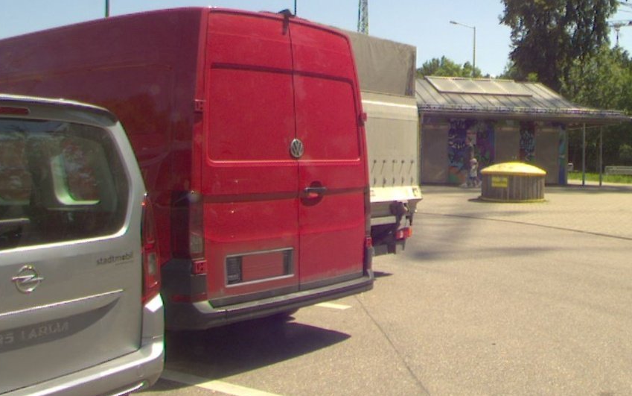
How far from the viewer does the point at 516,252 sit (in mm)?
11424

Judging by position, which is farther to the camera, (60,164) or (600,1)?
(600,1)

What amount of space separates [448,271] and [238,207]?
5056 mm

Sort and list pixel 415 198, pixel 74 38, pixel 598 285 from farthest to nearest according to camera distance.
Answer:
pixel 415 198, pixel 598 285, pixel 74 38

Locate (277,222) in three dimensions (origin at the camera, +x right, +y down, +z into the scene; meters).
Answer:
(-0.27, 0.17, 5.48)

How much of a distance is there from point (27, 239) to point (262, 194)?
205 centimetres

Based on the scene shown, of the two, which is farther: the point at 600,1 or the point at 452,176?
the point at 600,1

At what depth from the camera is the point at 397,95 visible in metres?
9.12

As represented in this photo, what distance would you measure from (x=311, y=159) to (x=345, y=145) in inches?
18.0

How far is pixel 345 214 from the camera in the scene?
19.8ft

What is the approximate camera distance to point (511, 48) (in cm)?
6231

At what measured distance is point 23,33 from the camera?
22.1 feet

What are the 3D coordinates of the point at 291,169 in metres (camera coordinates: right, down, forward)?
(-0.17, -0.20, 5.54)

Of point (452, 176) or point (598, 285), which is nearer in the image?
point (598, 285)

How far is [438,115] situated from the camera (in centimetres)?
2729

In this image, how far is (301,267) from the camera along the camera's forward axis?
5632 millimetres

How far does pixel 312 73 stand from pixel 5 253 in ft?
9.43

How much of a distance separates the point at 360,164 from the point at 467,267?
426cm

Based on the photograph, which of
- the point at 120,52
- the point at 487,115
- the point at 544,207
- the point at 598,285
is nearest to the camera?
the point at 120,52

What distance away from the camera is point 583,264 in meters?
9.93

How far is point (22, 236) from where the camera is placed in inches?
138

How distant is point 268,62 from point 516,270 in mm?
5515

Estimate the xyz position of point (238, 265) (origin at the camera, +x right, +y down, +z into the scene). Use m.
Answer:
(-0.52, 0.45, 5.26)
